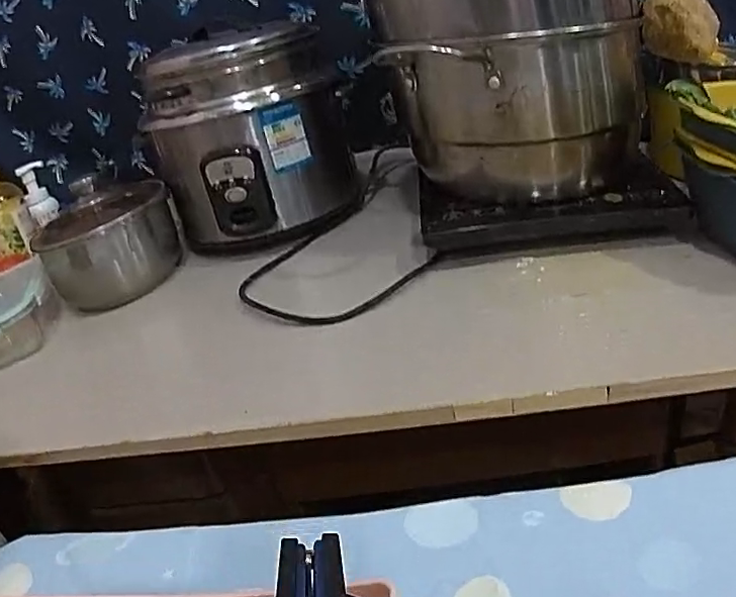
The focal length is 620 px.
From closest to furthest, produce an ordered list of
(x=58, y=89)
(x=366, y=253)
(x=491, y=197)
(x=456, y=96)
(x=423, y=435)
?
(x=423, y=435)
(x=456, y=96)
(x=491, y=197)
(x=366, y=253)
(x=58, y=89)

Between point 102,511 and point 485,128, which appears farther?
point 102,511

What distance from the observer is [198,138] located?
2.231ft

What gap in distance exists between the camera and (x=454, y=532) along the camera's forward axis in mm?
381

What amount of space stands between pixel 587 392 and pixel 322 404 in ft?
0.660

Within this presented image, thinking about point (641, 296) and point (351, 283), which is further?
point (351, 283)

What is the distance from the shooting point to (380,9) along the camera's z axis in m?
0.588

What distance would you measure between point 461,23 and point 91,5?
651 millimetres

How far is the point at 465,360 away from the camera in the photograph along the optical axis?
490mm

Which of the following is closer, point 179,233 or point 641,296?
point 641,296

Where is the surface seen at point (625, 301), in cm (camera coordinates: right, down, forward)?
(22.5, -0.4, 51.8)

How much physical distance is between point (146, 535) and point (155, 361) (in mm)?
205

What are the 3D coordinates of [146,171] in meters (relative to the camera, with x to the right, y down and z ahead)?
(-0.389, -0.238, 1.062)

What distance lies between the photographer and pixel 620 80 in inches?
21.91

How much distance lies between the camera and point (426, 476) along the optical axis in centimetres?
55.2

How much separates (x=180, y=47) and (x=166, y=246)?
0.250m

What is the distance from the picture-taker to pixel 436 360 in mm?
498

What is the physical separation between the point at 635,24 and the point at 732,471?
42.3cm

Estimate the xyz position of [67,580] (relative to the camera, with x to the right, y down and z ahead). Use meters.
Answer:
(-0.230, 0.211, 0.405)

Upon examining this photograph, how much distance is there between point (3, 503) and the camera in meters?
0.628

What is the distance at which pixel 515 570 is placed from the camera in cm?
34.4

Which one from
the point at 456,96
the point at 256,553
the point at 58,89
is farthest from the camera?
the point at 58,89

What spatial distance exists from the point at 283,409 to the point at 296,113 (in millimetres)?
367
